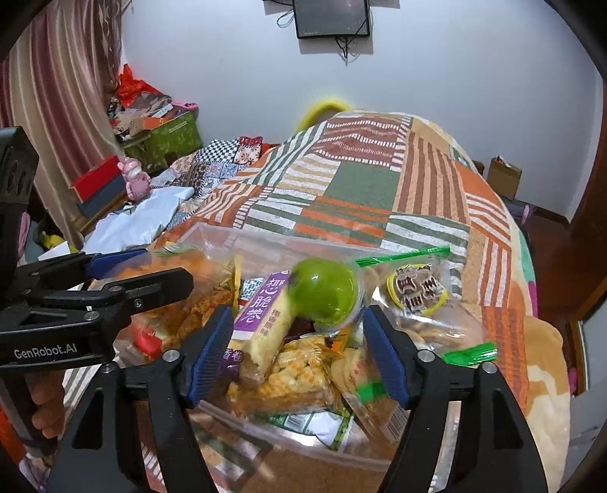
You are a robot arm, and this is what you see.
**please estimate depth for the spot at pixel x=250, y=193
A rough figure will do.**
40 cm

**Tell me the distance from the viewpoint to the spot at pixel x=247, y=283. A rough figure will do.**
23 cm

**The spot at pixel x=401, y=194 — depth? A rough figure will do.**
34 cm

